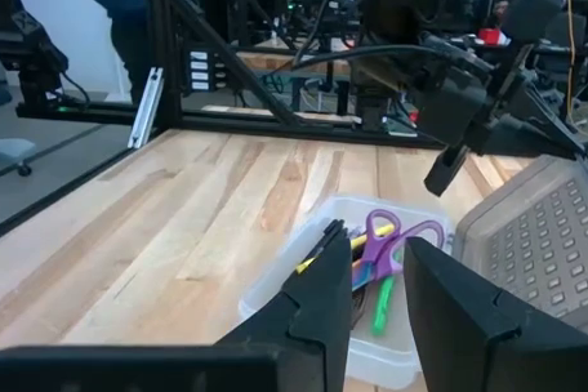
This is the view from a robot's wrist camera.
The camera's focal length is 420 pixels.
Distance from the end of the fingers to the purple scissors at x=391, y=237, please. Answer in cm. Digits only.
=> 26.8
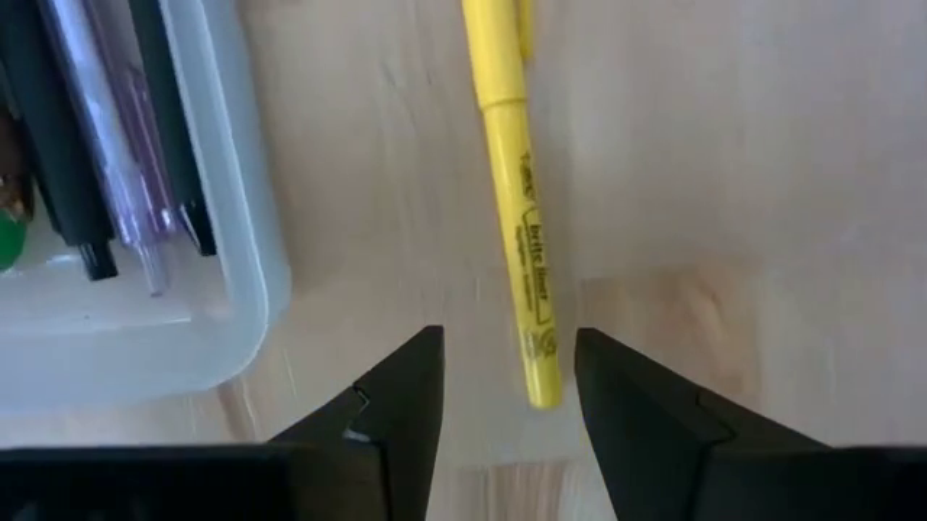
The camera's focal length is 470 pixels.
Distance from the end of the fingers to the yellow pen at x=517, y=230, please. Answer in cm. Digits only.
=> 2.7
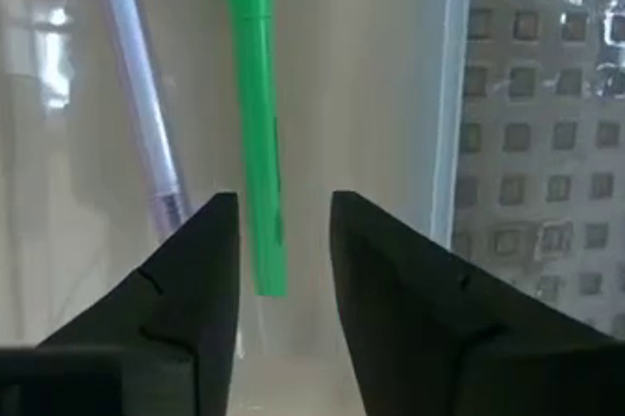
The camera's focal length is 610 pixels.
Distance from the end of the fingers to the pinkish-purple pen at x=127, y=34, please. Answer in cm. Digits only.
=> 7.5
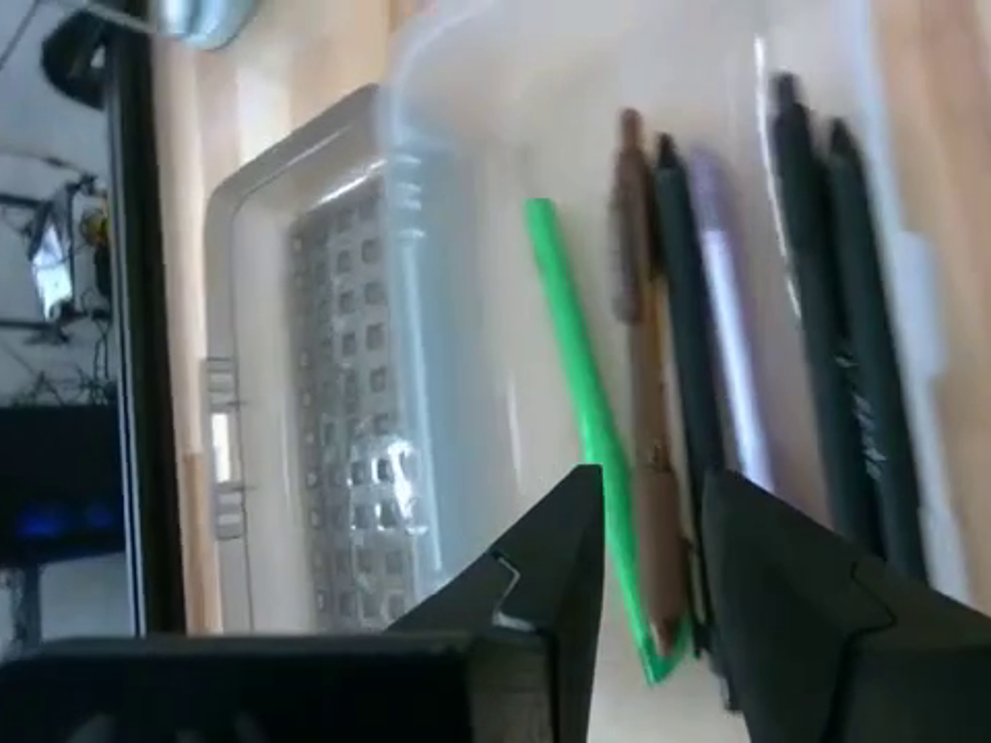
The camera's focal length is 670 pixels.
Distance from the end of the fingers to the green pen at x=591, y=422, please. Answer in cm. Digits only.
=> 7.5
